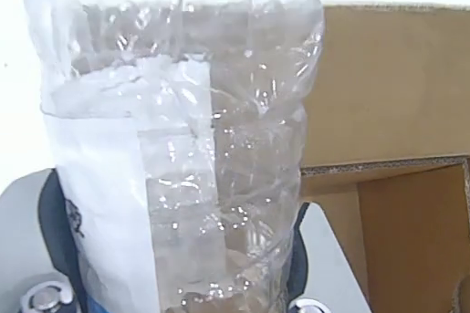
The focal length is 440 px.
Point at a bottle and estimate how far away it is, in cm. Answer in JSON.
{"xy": [176, 32], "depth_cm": 7.5}
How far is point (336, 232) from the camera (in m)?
0.484
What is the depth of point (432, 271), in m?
0.394
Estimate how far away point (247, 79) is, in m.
0.082
